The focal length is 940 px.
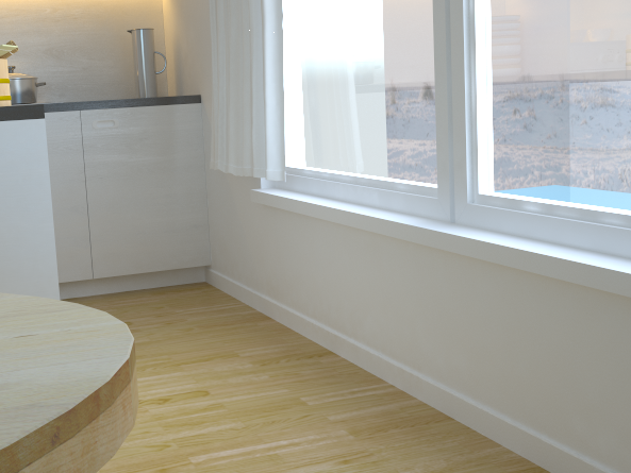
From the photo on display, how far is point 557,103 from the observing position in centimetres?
233

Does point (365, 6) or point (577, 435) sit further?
point (365, 6)

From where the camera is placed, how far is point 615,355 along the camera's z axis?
211cm

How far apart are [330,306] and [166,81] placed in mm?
2171

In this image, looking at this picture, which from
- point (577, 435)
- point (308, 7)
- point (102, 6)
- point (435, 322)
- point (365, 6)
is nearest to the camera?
point (577, 435)

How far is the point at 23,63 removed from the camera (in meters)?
4.76

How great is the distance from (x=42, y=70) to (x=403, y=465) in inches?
128

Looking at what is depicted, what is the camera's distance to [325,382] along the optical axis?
10.1 feet

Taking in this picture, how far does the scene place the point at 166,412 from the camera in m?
2.84

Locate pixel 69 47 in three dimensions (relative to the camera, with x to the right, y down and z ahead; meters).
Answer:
(-1.29, -1.00, 4.85)

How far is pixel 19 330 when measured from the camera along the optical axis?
93cm

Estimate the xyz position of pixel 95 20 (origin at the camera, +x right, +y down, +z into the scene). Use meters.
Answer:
(-1.16, -1.14, 4.89)

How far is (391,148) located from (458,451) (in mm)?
1048

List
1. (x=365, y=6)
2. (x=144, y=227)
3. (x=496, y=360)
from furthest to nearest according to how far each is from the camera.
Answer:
1. (x=144, y=227)
2. (x=365, y=6)
3. (x=496, y=360)

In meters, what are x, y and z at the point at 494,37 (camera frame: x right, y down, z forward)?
(0.47, -0.53, 2.53)

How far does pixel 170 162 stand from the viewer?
14.9 ft

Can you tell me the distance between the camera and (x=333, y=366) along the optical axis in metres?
3.27

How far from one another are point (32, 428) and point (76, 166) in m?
3.86

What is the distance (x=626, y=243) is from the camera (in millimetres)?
2126

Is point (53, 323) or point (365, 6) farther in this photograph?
point (365, 6)

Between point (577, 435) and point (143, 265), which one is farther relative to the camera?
point (143, 265)

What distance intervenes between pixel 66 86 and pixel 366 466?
125 inches

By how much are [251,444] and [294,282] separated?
1229 mm
